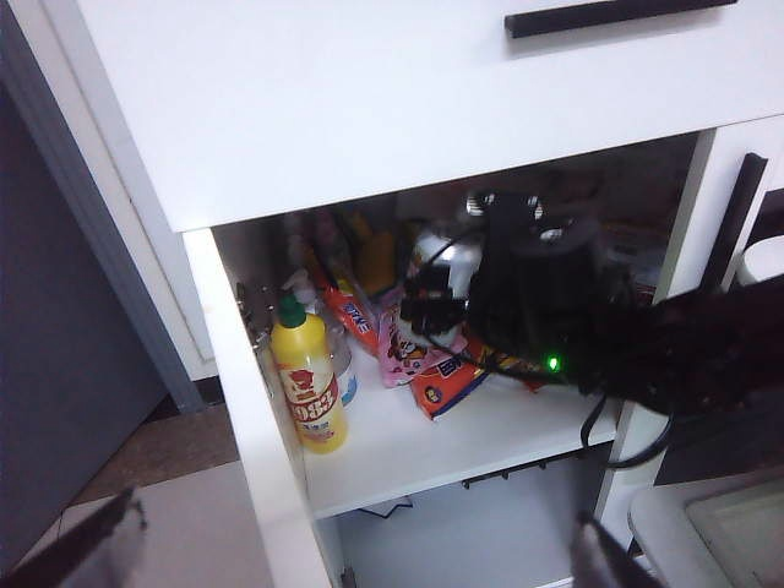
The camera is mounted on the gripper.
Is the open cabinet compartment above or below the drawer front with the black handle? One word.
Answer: Below
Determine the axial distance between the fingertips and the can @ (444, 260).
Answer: 358 mm
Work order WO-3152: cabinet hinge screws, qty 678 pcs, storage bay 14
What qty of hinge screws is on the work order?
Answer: 678 pcs
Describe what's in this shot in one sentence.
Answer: A black robot arm with a lit green LED is in front of an open white cabinet whose shelf holds a yellow bottle and some colorful packets.
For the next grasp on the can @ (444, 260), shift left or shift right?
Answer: right
